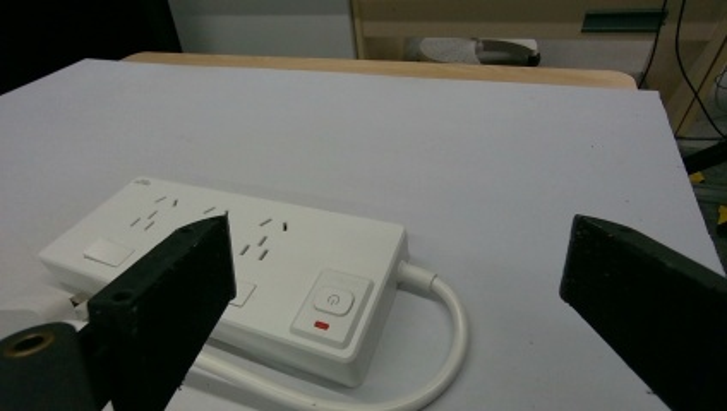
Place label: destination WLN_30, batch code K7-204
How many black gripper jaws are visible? Two
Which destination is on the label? WLN_30
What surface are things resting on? They are on a flat, pale white-grey tabletop.
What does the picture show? A white power strip with its cable lies on a pale tabletop, with black gripper jaws at the left and right edges.
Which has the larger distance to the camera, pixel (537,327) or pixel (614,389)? Looks like pixel (537,327).
